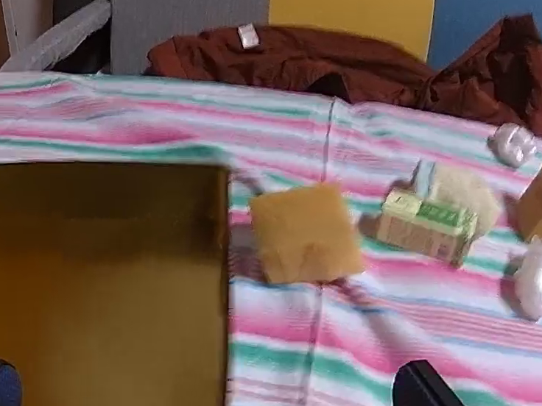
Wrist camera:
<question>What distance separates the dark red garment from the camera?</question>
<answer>Roughly 74.4cm.</answer>
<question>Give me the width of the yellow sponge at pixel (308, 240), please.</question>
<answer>Roughly 6.1cm.</answer>
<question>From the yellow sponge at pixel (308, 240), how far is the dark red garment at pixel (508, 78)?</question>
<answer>Roughly 80.7cm.</answer>
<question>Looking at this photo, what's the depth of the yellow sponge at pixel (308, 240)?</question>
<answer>Roughly 26.6cm.</answer>
